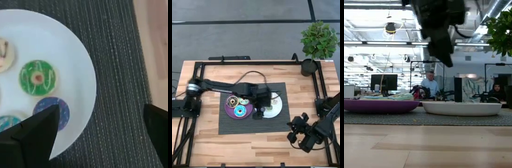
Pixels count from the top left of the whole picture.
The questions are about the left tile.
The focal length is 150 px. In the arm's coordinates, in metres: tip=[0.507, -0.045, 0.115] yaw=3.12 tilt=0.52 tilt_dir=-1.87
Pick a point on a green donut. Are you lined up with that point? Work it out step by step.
Green donut: pixel (38, 78)
Spot straight below the gripper: (86, 110)
Offset right in the image ≈ -0.062 m
Offset up in the image ≈ 0.042 m
Image right, in the arm's axes = (cos(yaw), sin(yaw)) = (cos(3.12), sin(3.12)) = (-1.000, 0.022)
Image up, in the arm's axes = (-sin(yaw), cos(yaw)) = (-0.022, -1.000)
Move = offset right × image right + offset up × image up = -0.062 × (-1.000, 0.022) + 0.042 × (-0.022, -1.000) = (0.061, -0.043) m
Goal = tip + move = (0.507, -0.045) + (0.061, -0.043) = (0.568, -0.088) m
Length of the move = √(0.061² + (-0.043)²) = 0.075 m
Lined up (within 0.02 m)? 0.075 ≥ 0.02, so no
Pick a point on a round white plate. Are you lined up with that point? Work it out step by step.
Round white plate: pixel (74, 60)
Spot straight below the gripper: (86, 110)
Offset right in the image ≈ -0.017 m
Offset up in the image ≈ 0.071 m
Image right, in the arm's axes = (cos(yaw), sin(yaw)) = (cos(3.12), sin(3.12)) = (-1.000, 0.022)
Image up, in the arm's axes = (-sin(yaw), cos(yaw)) = (-0.022, -1.000)
Move = offset right × image right + offset up × image up = -0.017 × (-1.000, 0.022) + 0.071 × (-0.022, -1.000) = (0.015, -0.071) m
Goal = tip + move = (0.507, -0.045) + (0.015, -0.071) = (0.522, -0.116) m
Length of the move = √(0.015² + (-0.071)²) = 0.073 m
Lined up (within 0.02 m)? 0.073 ≥ 0.02, so no
